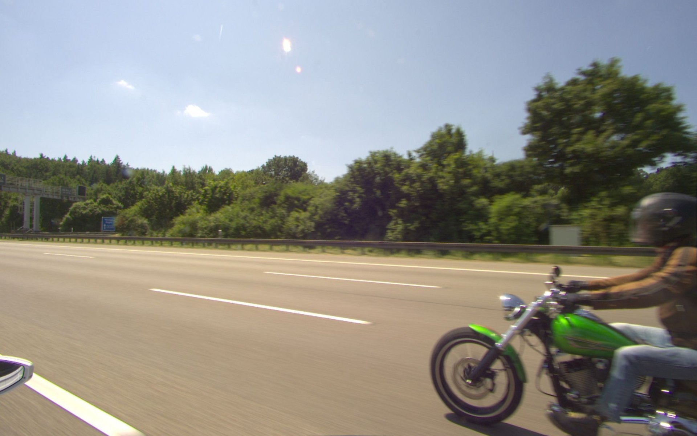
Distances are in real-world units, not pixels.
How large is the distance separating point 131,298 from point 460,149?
2199 cm

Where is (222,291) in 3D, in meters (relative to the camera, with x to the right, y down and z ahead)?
(-2.99, 1.52, 8.40)

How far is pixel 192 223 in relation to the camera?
35140mm

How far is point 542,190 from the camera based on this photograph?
21.4m

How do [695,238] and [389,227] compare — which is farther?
[389,227]

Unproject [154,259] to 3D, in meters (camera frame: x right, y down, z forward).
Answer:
(-8.90, 1.56, 16.31)

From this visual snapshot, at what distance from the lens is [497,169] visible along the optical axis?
22.4 metres

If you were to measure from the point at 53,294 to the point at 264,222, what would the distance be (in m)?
22.7

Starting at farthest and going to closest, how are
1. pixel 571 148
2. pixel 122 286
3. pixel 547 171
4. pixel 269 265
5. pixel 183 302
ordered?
pixel 547 171
pixel 571 148
pixel 269 265
pixel 122 286
pixel 183 302

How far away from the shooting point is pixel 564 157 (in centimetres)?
2352

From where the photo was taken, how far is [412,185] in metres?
22.8

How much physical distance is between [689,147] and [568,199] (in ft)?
19.7

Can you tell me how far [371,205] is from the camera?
26.4m

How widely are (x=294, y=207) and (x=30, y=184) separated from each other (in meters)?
37.6

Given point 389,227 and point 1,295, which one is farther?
point 389,227

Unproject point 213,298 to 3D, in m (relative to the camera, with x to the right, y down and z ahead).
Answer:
(-2.86, 1.50, 7.53)

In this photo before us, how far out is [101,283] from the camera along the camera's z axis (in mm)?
9684

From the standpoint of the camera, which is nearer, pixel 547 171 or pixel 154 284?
pixel 154 284

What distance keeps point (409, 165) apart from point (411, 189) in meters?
1.81

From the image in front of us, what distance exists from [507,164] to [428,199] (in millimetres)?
5300

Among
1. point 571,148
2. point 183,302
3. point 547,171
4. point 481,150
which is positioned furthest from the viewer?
point 481,150

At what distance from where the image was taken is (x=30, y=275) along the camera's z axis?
36.5 ft

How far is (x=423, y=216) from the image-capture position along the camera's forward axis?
2359 cm
